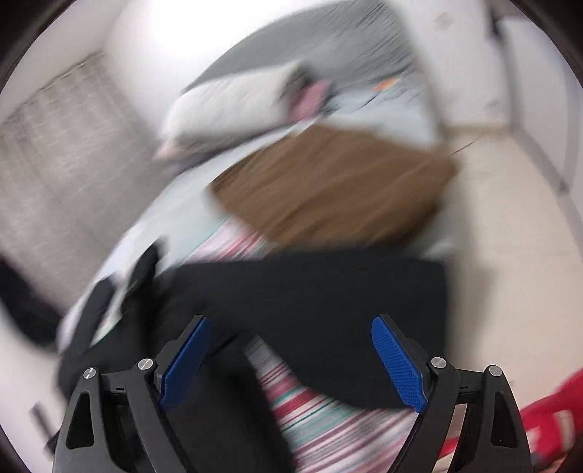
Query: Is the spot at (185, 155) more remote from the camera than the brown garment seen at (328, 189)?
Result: yes
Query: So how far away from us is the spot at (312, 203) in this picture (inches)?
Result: 13.6 inches
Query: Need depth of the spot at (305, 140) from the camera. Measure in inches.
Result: 20.2 inches
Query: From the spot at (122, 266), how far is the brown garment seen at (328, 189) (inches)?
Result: 37.7 inches
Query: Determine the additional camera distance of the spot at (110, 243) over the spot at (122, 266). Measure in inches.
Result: 39.4 inches
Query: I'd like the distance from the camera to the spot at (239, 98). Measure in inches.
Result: 37.5 inches
